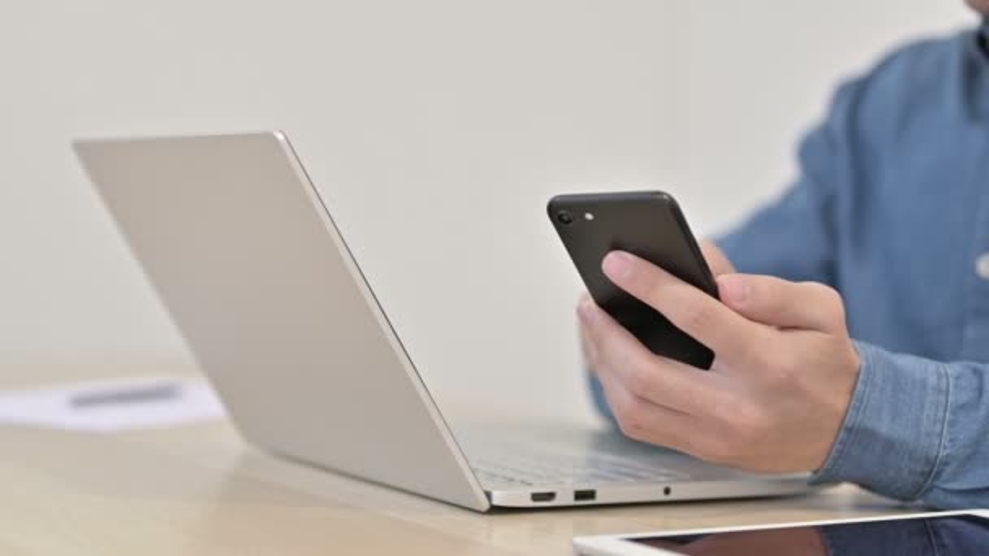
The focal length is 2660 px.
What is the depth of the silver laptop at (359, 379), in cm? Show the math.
Endpoints: (75, 142), (802, 489)
Actual size ≈ 43.5 cm
Size in pixels = √((802 - 75)² + (489 - 142)²) = 806 px
Distance = focal length · actual size / size in pixels = 2660 · 43.5 / 806 = 143.6 cm
